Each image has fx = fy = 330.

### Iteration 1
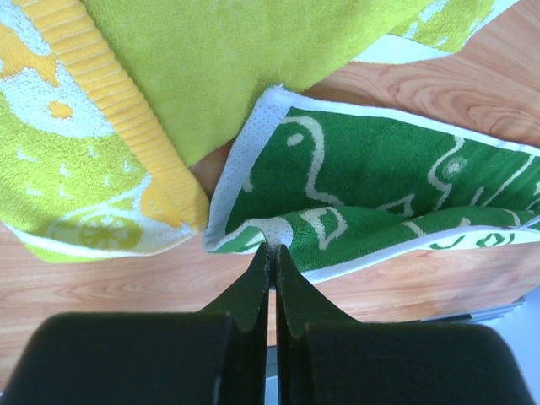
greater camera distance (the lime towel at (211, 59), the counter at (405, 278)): The counter

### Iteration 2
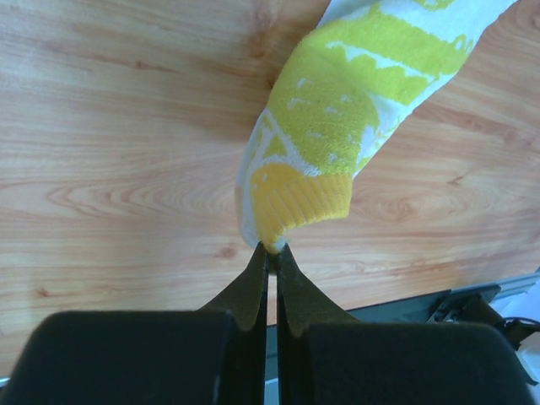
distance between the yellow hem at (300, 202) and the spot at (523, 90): 0.316 m
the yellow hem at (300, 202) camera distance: 0.136 m
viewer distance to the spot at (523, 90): 0.318 m
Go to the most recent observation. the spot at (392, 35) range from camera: 0.183 m

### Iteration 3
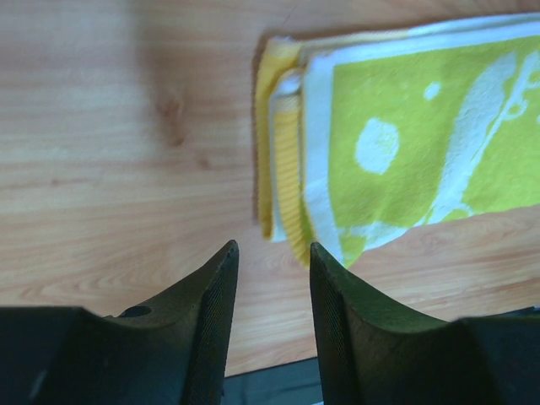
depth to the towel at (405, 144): 0.197 m
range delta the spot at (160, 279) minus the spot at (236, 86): 0.068 m
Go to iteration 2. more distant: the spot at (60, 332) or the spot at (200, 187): The spot at (200, 187)
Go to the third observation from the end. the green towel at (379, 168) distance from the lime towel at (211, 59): 0.150 m
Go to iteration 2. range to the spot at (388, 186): 0.317 m
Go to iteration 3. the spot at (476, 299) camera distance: 0.391 m
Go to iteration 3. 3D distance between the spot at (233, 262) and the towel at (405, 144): 0.132 m
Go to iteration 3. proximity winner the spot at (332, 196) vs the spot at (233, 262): The spot at (233, 262)
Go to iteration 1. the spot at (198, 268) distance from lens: 0.267 m
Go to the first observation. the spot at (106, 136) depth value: 0.148 m
